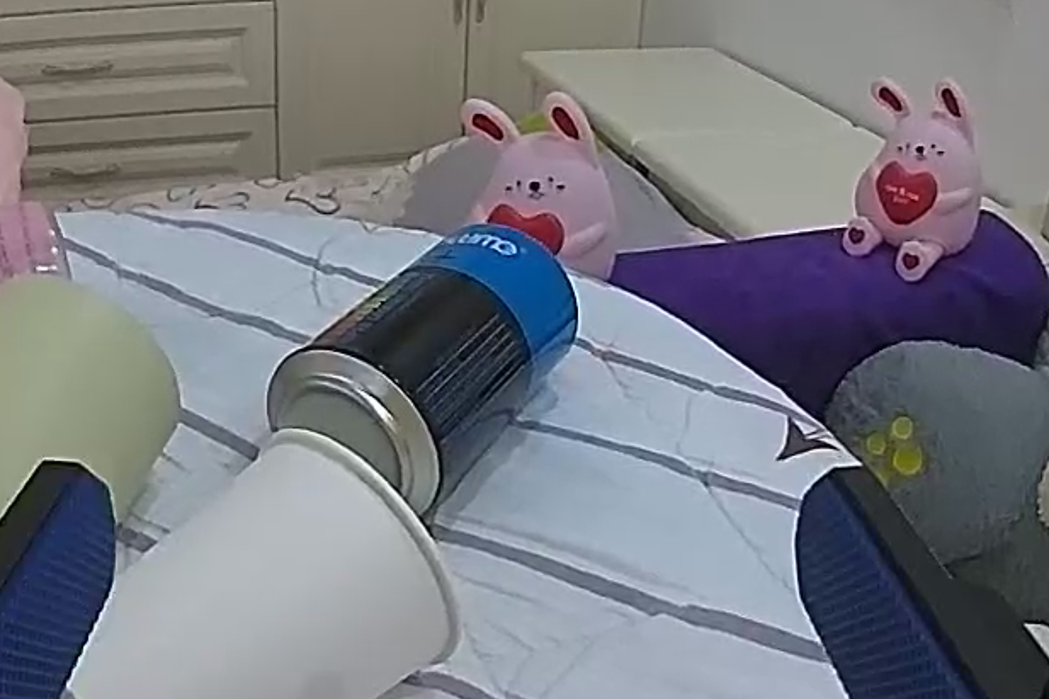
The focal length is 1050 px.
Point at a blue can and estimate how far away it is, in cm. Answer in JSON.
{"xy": [427, 364], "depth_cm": 31.9}
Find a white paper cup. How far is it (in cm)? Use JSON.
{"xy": [303, 587], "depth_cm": 22.2}
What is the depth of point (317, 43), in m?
2.081
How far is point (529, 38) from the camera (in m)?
2.204
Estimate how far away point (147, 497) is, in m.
0.335
